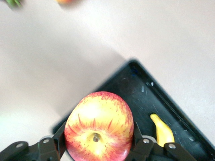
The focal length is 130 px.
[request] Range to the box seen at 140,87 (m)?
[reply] 0.330 meters
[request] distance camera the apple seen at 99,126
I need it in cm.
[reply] 11.0 centimeters
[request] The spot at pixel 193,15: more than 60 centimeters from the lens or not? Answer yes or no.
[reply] no
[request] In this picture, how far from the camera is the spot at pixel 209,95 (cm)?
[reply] 30.0 centimeters
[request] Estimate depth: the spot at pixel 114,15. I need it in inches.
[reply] 13.0 inches
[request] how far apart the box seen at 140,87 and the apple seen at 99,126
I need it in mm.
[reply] 239 millimeters
